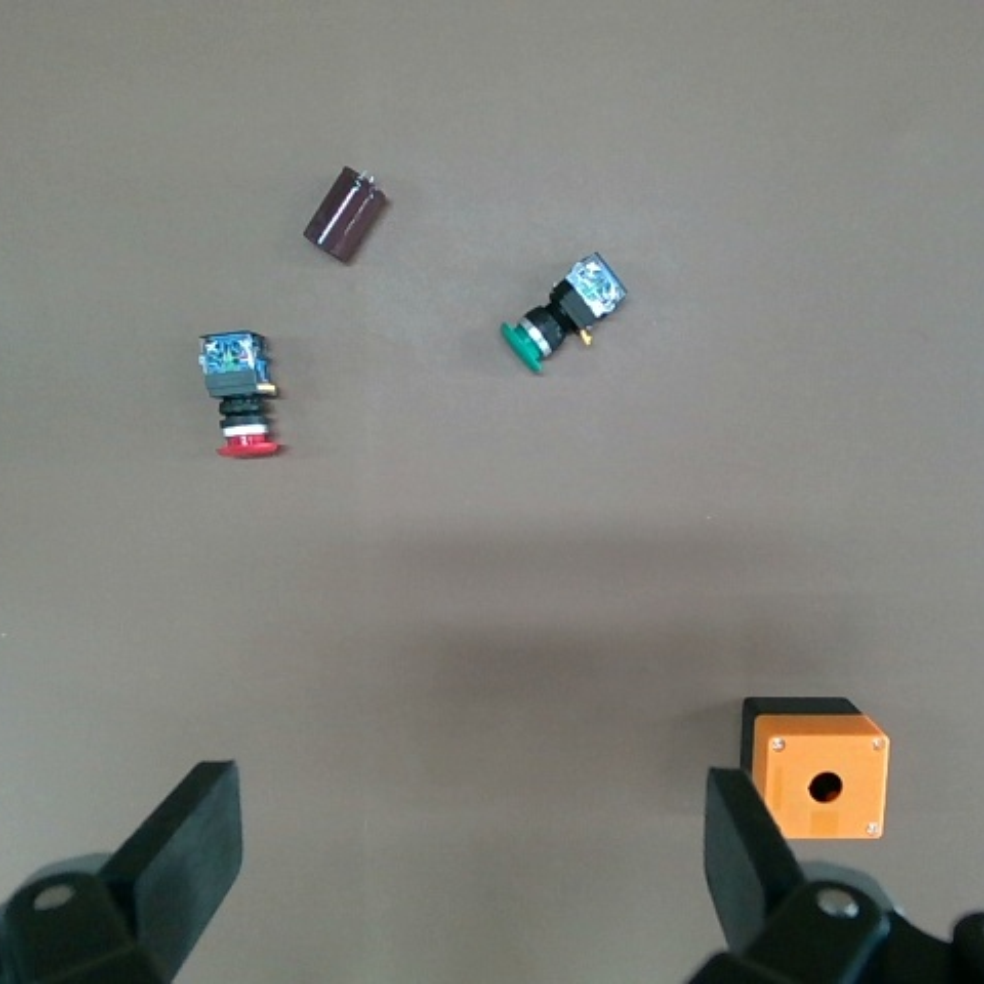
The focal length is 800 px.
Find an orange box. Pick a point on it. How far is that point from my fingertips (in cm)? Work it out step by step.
Where the fingertips would meet: pixel (479, 784), depth ≈ 16.4 cm
Orange box: pixel (816, 757), depth ≈ 50.0 cm
Ahead = object depth − fingertip depth = 50.0 − 16.4 = 33.6 cm
Right of the fingertips ≈ 19.1 cm
Down from the fingertips ≈ 10.7 cm
Total distance = √(ahead² + right² + down²) = √(33.6² + 19.1² + 10.7²) = 40.1 cm
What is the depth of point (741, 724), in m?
0.56
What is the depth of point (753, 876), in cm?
11.6
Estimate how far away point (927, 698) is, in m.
0.56
